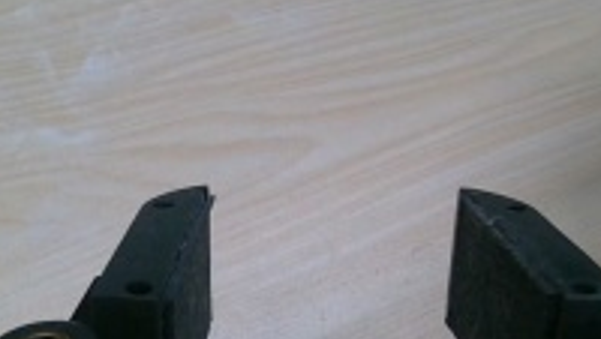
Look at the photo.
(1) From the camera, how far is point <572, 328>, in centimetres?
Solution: 7.9 cm.
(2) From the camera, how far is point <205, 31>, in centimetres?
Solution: 29.1 cm.
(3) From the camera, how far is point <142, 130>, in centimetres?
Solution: 24.1 cm.
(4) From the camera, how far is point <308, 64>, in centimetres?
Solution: 28.6 cm.
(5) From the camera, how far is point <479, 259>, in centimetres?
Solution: 10.5 cm.
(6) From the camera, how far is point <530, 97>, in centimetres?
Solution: 29.5 cm.
